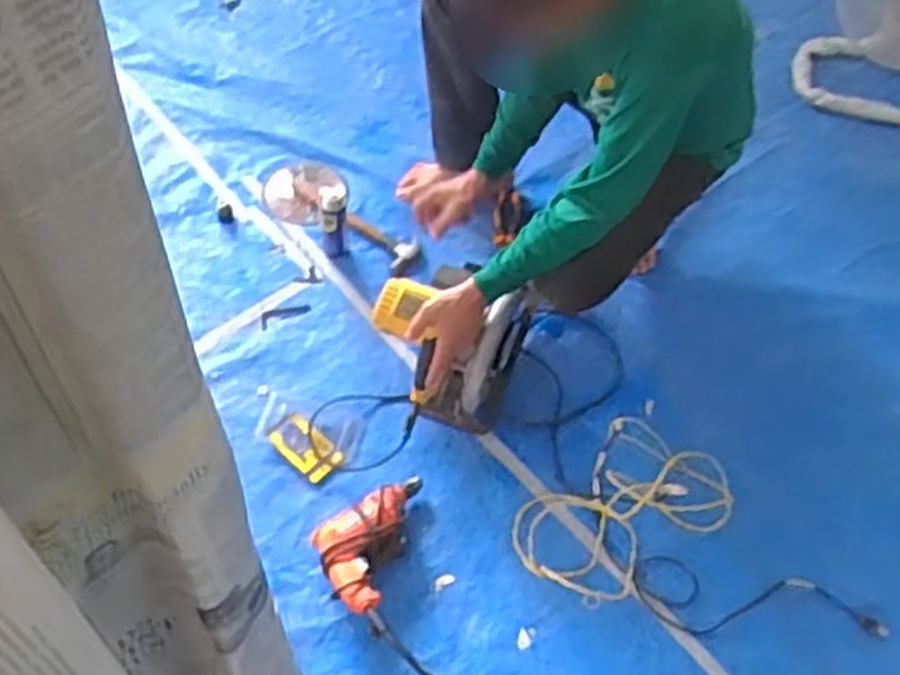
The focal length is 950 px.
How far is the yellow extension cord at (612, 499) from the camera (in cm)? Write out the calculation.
Edge pixels: (560, 586), (705, 452)
True size ≈ 31.6 cm
Size in pixels = √((705 − 560)² + (586 − 452)²) = 197 px
Depth = focal length × true size / size in pixels = 950 × 31.6 / 197 = 152.4 cm
